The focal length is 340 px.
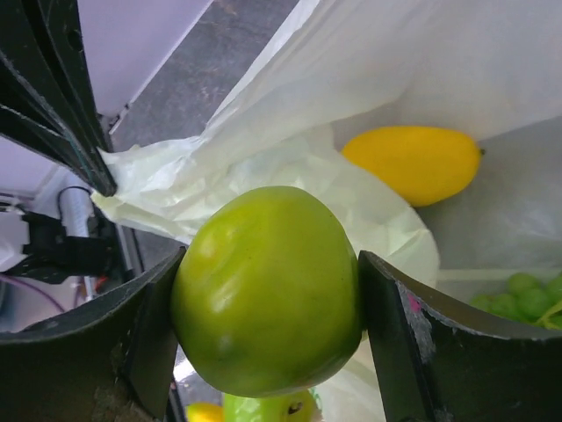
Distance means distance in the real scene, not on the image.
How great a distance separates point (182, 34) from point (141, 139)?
18.7cm

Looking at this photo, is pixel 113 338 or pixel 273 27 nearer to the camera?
pixel 113 338

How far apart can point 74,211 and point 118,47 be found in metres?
0.325

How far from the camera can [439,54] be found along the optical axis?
31.5cm

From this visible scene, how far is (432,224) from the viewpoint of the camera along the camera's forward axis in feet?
0.981

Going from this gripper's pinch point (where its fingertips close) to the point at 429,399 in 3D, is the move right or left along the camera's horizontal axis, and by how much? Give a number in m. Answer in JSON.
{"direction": "right", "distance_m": 0.037}

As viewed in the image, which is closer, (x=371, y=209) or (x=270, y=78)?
(x=270, y=78)

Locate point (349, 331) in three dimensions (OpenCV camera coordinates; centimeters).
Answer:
(2.2, 3.7, 10.7)

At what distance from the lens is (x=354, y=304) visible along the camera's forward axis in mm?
111

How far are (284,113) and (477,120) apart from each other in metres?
0.201

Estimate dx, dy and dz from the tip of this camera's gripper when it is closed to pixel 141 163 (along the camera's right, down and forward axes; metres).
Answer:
(-0.073, -0.047, 0.036)

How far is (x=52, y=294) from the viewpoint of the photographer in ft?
2.190

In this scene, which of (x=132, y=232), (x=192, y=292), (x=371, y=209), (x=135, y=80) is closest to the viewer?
(x=192, y=292)

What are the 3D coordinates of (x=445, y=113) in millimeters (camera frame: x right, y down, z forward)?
(149, -88, 306)

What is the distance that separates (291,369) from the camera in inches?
3.90

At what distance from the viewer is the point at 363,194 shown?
8.76 inches

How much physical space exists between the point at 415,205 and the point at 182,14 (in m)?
0.523

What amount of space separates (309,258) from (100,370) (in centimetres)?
6.1

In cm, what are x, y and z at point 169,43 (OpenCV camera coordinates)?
(-18.9, -29.1, 58.9)

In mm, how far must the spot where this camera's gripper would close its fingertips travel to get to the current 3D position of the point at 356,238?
85

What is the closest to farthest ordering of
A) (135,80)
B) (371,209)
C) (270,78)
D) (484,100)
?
(270,78) < (371,209) < (484,100) < (135,80)

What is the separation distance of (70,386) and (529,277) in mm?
294

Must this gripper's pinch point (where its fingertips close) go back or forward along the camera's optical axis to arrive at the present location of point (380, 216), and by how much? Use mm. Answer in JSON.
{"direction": "forward", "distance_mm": 74}

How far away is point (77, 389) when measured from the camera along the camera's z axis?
0.212 ft

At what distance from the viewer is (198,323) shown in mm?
101

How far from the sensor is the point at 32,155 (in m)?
0.725
